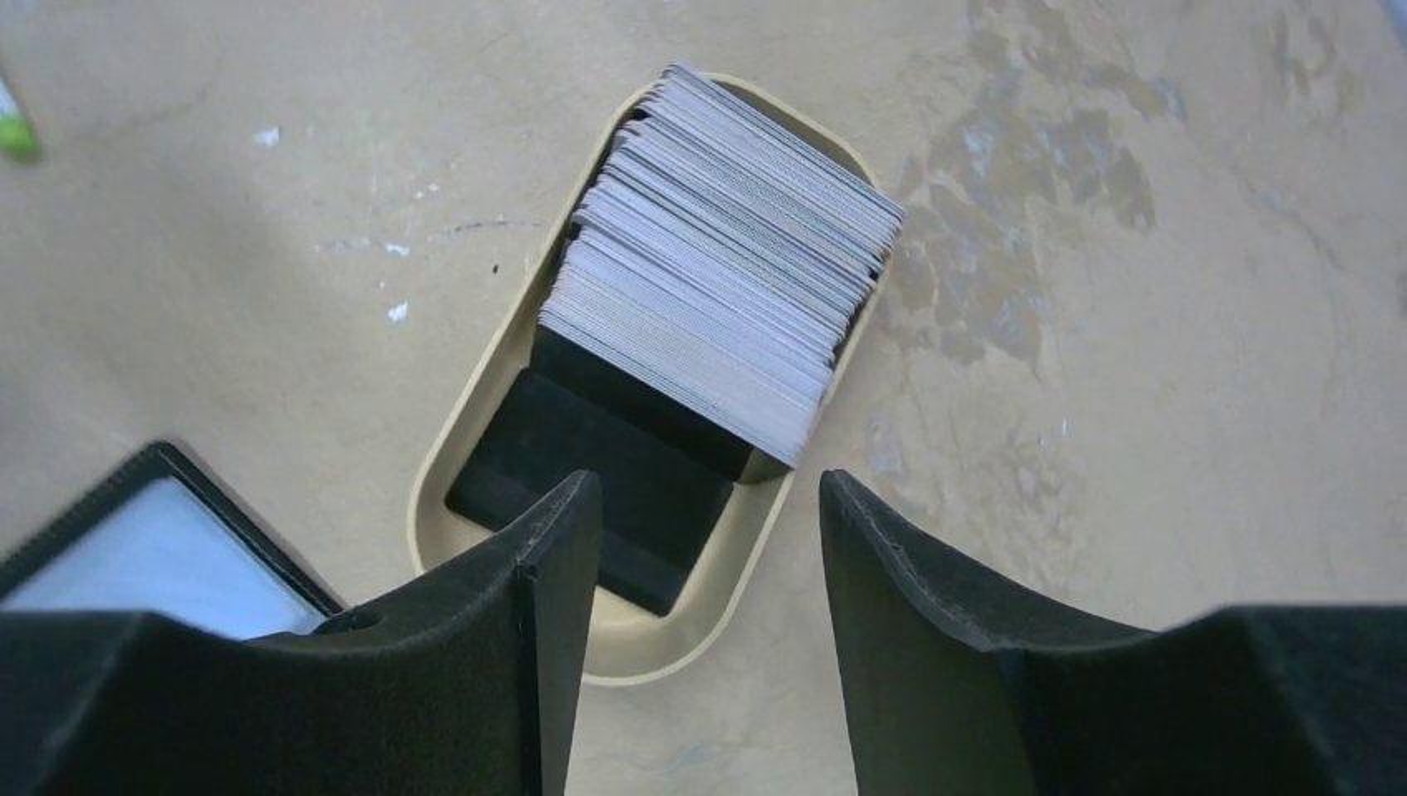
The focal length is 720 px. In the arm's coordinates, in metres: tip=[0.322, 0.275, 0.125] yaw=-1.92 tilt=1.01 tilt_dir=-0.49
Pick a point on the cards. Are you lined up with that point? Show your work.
Cards: pixel (722, 249)
Going straight down, the gripper lands at: (645, 481)
Gap right in the image ~ 0.015 m
Gap up in the image ~ 0.067 m
Image right, in the arm's axes = (cos(yaw), sin(yaw)) = (cos(-1.92), sin(-1.92)) = (-0.342, -0.940)
Image up, in the arm's axes = (-sin(yaw), cos(yaw)) = (0.940, -0.342)
Move = gap right * image right + gap up * image up = 0.015 * (-0.342, -0.940) + 0.067 * (0.940, -0.342) = (0.058, -0.037) m
Target = tip + move = (0.322, 0.275) + (0.058, -0.037) = (0.380, 0.238) m
Length of the move = sqrt(0.058**2 + (-0.037)**2) = 0.069 m
Lined up (within 0.02 m)? 0.069 >= 0.02, so no
